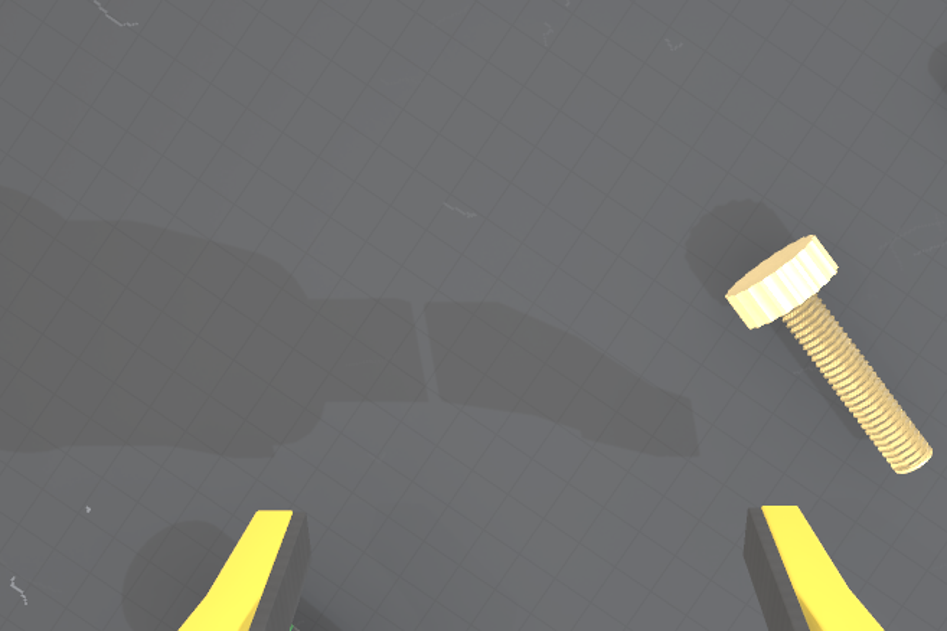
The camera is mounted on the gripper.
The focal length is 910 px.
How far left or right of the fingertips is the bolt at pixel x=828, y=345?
right 5.3 centimetres
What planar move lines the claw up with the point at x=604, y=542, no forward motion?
right 1.5 centimetres / down 1.8 centimetres
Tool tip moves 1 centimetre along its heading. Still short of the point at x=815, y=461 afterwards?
yes
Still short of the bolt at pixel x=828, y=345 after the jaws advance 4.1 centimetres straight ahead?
no
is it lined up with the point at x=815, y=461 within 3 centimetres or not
no
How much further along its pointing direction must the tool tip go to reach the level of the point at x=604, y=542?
~2.0 centimetres
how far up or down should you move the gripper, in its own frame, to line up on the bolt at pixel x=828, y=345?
up 2.4 centimetres
